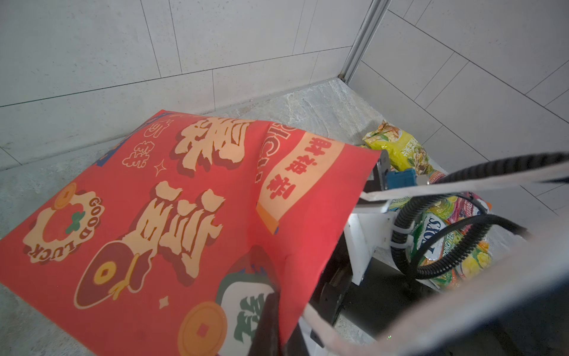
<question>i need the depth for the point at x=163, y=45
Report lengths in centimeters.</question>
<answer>32.3 cm</answer>
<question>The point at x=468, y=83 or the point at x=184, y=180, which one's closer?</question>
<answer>the point at x=184, y=180</answer>
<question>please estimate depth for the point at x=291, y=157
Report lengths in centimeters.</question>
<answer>13.1 cm</answer>
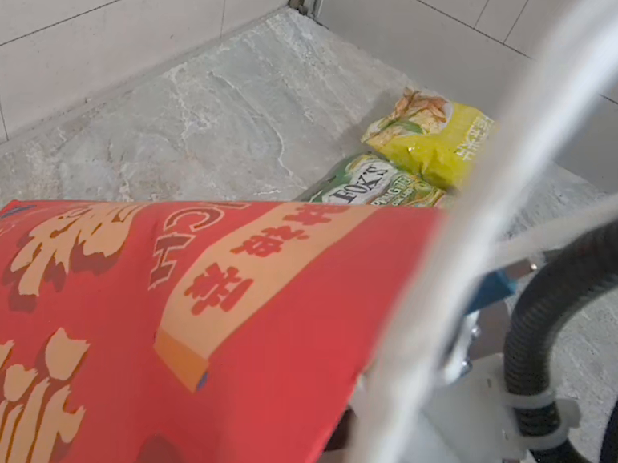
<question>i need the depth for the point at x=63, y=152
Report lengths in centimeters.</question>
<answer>45.1 cm</answer>
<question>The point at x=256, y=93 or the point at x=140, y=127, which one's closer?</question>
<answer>the point at x=140, y=127</answer>
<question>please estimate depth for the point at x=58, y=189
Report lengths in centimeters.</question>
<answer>42.2 cm</answer>
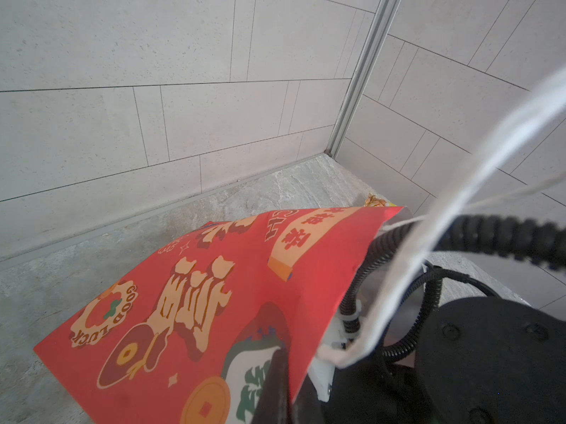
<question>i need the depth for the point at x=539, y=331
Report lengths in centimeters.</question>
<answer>8.8 cm</answer>
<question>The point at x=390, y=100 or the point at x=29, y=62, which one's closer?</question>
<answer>the point at x=29, y=62</answer>
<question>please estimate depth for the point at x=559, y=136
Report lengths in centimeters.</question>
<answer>47.5 cm</answer>
